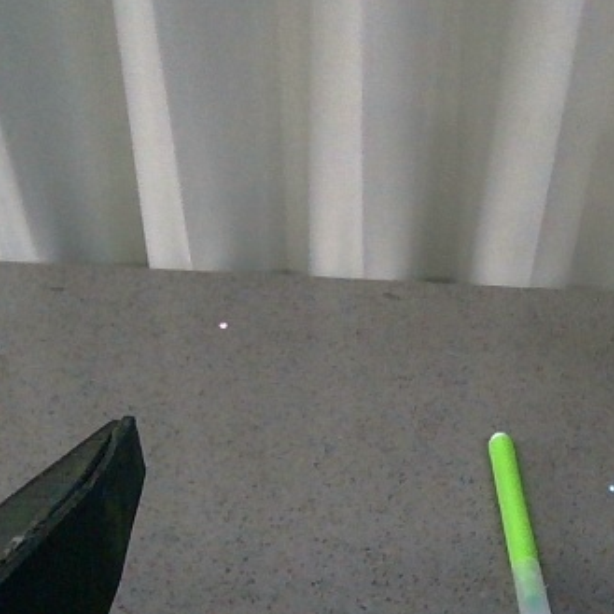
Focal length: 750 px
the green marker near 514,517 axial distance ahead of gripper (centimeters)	22.1
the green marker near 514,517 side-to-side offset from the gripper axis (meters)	right by 0.074
